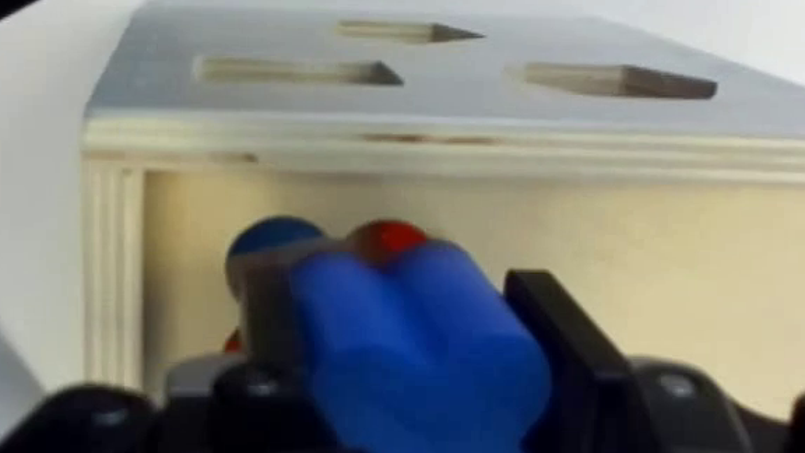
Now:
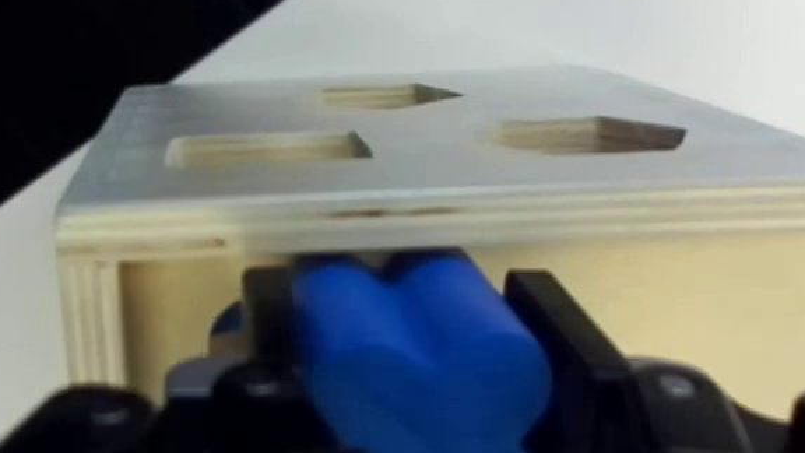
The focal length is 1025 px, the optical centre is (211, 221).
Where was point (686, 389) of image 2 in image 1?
on the gripper
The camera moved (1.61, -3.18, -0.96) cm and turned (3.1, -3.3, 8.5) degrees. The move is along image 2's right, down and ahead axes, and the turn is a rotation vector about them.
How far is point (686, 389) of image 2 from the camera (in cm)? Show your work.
In image 1: it moves with the camera, so can't triangulate
Estimated depth ≈ 12.5 cm
